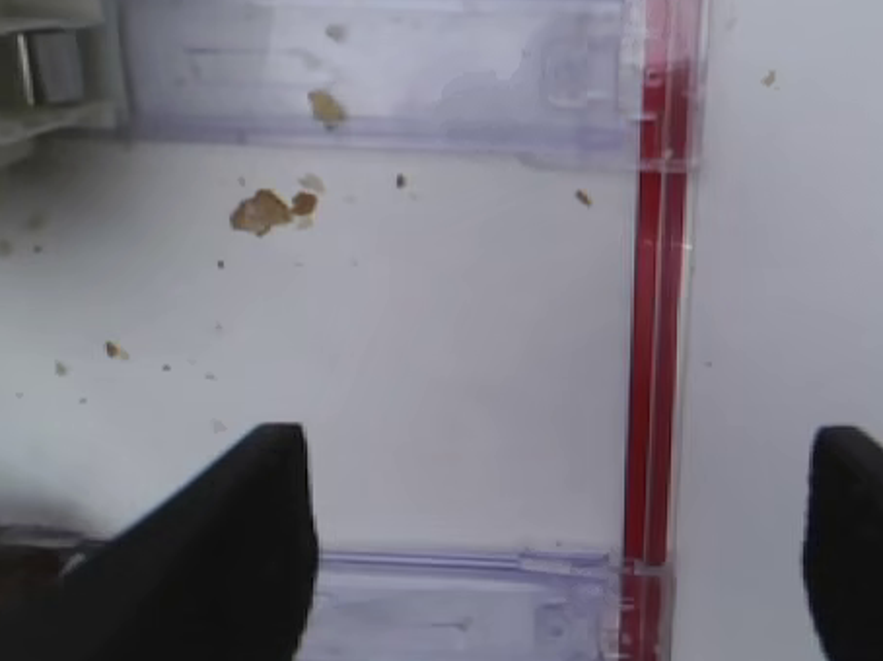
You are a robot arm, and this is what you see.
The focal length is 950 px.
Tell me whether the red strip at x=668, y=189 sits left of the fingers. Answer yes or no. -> no
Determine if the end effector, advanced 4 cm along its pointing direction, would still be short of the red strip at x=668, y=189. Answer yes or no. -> yes
